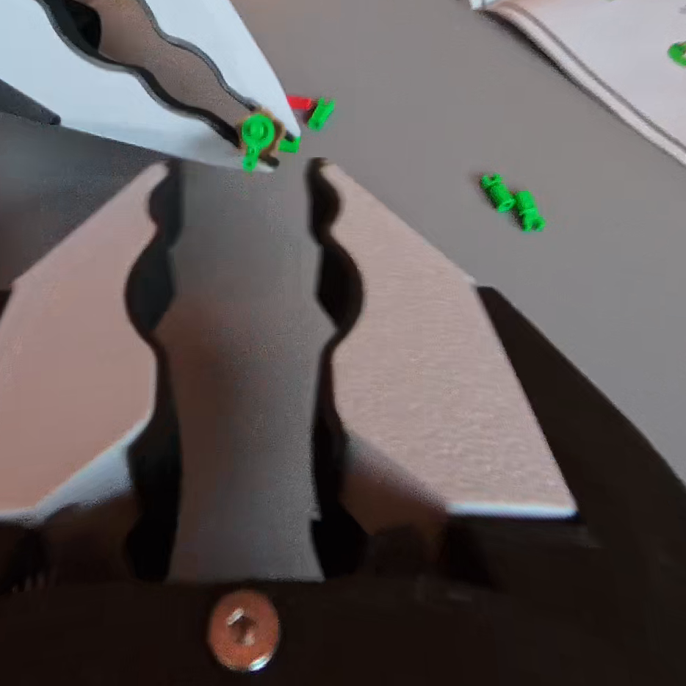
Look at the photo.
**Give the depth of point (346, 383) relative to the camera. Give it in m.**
0.081

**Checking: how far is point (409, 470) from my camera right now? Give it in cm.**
7.3

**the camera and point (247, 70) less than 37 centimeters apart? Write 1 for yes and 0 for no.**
1

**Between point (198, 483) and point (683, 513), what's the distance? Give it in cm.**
11.8

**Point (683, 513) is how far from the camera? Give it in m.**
0.074

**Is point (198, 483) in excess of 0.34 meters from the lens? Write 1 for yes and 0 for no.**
0

